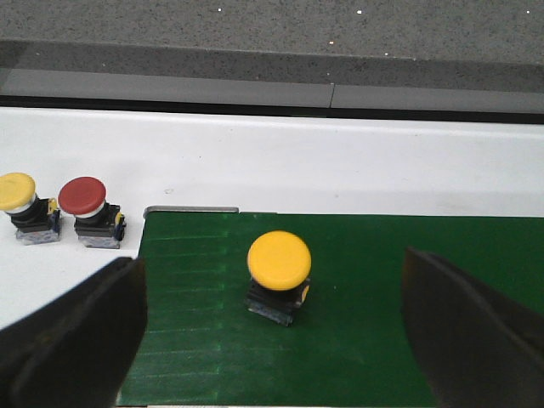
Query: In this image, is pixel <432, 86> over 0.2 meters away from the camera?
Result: Yes.
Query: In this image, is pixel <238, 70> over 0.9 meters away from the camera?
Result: No.
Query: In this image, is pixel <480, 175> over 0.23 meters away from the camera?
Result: Yes.
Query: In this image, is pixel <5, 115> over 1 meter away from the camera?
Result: No.
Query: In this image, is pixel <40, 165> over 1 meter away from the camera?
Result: No.
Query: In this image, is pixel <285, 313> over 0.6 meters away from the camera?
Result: No.
